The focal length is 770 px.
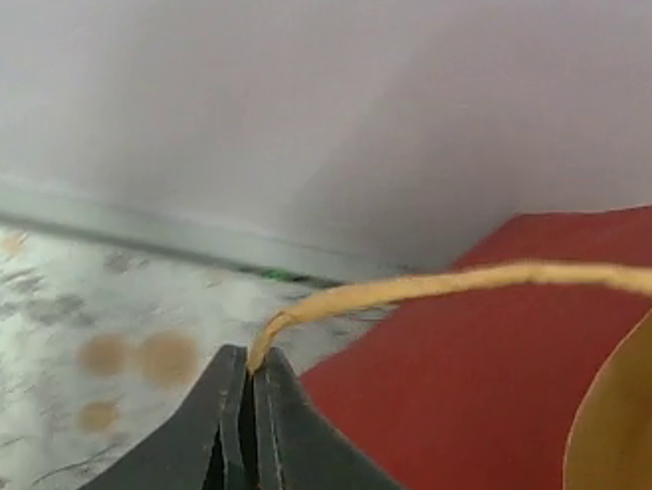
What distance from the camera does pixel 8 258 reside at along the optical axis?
1.625 ft

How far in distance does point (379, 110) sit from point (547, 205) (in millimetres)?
114

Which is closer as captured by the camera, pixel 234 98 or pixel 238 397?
pixel 238 397

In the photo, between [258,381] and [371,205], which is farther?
[371,205]

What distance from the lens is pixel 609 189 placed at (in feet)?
1.31

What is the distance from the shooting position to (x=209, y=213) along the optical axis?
0.51 m

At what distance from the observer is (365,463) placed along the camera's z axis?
91mm

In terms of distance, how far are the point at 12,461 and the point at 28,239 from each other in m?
0.15

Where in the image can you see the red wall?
[480, 397]

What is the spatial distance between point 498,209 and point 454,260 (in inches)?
2.90

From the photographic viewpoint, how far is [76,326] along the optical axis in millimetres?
480

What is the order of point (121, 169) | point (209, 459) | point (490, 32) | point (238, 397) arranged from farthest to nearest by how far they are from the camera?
point (121, 169) > point (490, 32) > point (238, 397) > point (209, 459)

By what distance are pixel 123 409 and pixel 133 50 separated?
0.22m

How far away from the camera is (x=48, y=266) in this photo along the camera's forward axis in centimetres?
49.5

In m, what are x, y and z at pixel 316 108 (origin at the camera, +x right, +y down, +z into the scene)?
(-0.005, -0.067, 0.382)

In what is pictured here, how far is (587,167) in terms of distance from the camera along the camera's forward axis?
1.270 feet

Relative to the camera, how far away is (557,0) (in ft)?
0.96

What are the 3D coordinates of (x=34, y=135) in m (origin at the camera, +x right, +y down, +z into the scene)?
(-0.178, -0.067, 0.459)
